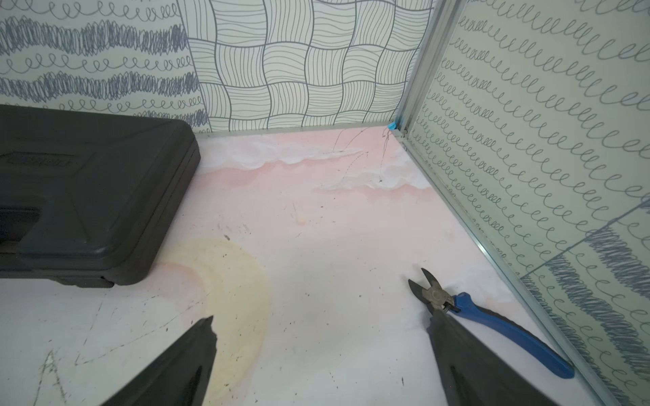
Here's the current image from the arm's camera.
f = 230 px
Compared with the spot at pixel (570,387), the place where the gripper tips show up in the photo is higher.
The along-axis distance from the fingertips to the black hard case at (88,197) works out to 0.116 m.
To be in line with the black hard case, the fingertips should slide 0.208 m left.
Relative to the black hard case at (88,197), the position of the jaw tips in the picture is lower.
